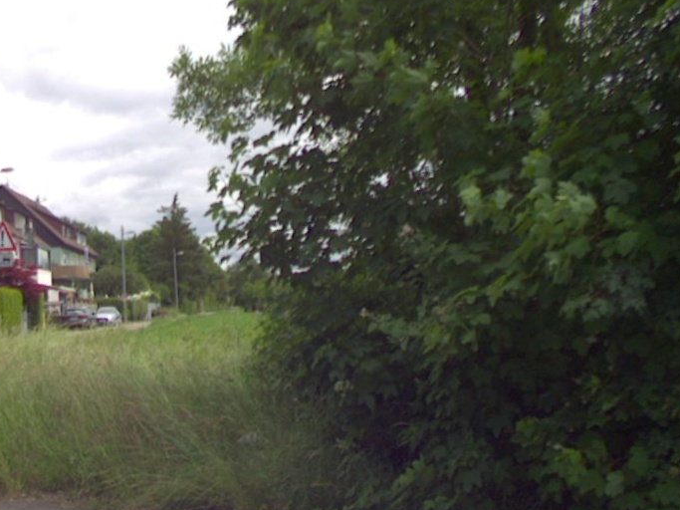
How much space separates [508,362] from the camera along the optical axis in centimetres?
612

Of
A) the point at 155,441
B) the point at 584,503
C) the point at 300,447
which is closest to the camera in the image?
the point at 584,503

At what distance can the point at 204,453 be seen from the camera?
7442 millimetres

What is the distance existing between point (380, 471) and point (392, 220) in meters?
1.78

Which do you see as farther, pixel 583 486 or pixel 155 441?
pixel 155 441

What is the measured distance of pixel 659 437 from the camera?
616 cm

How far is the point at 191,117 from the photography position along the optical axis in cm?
867

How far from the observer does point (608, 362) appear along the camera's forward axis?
612 cm

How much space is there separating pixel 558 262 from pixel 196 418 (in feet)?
12.8

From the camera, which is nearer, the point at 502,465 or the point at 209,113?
the point at 502,465

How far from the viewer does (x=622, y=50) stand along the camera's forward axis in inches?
233

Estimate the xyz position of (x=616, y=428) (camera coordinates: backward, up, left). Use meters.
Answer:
(-6.41, -1.01, -1.56)

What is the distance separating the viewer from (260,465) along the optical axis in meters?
7.55

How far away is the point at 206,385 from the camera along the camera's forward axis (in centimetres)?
992

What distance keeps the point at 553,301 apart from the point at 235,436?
3.92 m

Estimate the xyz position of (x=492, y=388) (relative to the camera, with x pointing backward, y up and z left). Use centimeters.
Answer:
(-625, -78, -85)

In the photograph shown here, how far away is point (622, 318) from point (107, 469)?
4.07 metres

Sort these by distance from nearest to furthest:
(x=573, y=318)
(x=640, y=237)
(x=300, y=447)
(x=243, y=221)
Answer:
(x=640, y=237) < (x=573, y=318) < (x=243, y=221) < (x=300, y=447)

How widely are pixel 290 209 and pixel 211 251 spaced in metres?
0.89

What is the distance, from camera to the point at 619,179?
565 cm

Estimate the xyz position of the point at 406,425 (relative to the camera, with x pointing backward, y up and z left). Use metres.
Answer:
(-7.12, -1.14, -0.43)

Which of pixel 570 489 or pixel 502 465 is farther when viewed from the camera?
pixel 570 489

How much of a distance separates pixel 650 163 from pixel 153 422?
455 centimetres
